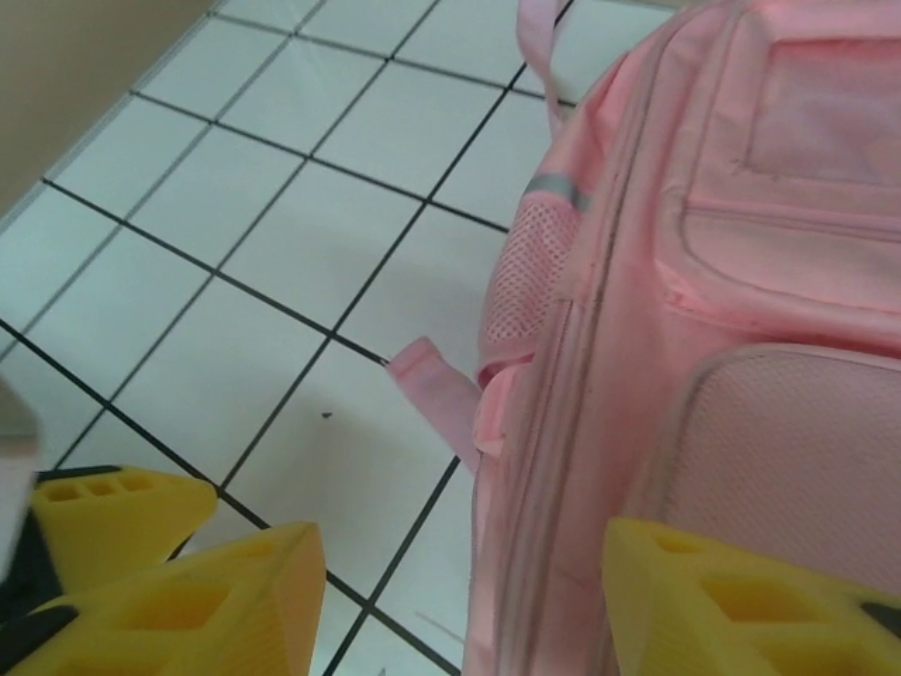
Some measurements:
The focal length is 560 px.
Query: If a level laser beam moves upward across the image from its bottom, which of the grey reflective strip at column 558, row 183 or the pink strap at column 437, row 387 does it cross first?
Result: The pink strap.
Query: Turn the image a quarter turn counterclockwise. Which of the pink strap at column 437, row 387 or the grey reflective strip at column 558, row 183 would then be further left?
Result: The grey reflective strip.
